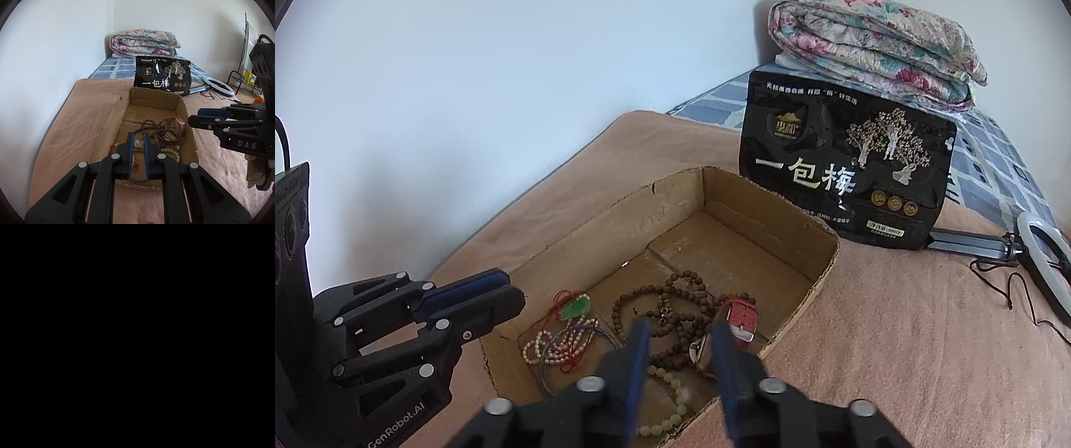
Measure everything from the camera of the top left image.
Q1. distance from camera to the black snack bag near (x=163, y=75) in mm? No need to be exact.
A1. 370

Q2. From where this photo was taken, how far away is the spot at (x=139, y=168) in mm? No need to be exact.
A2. 184

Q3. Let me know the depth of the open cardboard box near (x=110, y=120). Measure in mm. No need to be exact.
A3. 217

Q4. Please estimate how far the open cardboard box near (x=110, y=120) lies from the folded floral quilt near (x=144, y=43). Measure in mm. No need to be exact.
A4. 975

